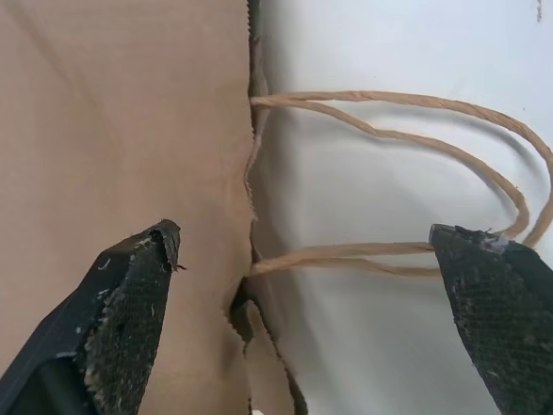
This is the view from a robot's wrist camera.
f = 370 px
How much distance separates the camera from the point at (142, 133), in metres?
About 0.139m
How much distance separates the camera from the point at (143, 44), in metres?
About 0.141m
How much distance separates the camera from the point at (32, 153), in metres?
About 0.156m
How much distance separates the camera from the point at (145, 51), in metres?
About 0.141m
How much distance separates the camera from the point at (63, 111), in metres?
About 0.151m
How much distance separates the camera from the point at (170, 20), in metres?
About 0.138m
